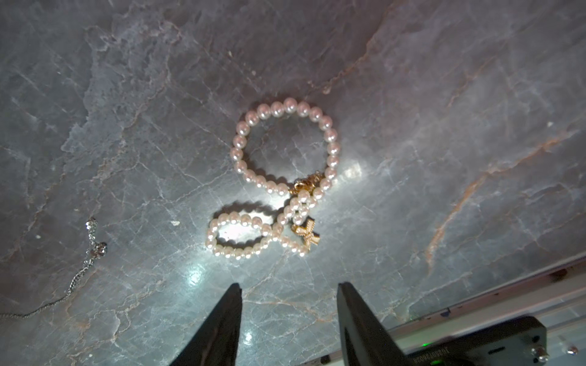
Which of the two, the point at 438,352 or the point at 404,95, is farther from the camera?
the point at 438,352

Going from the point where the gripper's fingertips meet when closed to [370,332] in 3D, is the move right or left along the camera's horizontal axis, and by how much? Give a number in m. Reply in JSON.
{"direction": "right", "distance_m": 0.026}

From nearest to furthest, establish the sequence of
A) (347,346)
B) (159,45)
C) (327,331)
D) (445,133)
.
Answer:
(347,346)
(159,45)
(445,133)
(327,331)

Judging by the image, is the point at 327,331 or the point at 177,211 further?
the point at 327,331

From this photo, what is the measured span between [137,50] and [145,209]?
8.9cm

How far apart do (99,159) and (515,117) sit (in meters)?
0.26

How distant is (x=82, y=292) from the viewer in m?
0.16

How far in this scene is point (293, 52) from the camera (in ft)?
0.35

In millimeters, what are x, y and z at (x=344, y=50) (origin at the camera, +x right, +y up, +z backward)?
(29, 63, -109)

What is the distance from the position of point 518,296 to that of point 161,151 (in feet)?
1.06

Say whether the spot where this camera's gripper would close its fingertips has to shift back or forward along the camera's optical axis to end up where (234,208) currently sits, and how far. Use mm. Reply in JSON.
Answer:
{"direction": "forward", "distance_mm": 46}

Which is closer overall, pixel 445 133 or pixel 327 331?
pixel 445 133

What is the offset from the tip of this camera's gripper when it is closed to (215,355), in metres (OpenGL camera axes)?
(-0.024, -0.002, 0.030)

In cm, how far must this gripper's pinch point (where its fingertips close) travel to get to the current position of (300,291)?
8.6

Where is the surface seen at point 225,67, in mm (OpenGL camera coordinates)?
(-34, 55, -110)

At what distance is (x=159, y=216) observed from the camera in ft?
0.46

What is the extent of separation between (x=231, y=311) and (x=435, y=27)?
0.521ft

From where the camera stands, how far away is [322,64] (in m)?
0.11

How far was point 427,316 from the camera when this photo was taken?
191 millimetres

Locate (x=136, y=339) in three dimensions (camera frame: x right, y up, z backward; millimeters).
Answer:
(-138, -136, -186)

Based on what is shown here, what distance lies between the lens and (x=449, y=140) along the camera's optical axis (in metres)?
0.13

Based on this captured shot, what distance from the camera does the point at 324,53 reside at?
0.357 feet

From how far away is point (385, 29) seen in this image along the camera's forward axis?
106 mm

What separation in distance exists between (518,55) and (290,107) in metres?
0.13

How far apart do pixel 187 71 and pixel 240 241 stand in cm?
10.7

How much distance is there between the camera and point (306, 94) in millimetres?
116

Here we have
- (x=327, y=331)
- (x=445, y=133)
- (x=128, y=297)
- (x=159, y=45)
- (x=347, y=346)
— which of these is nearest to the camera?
(x=347, y=346)
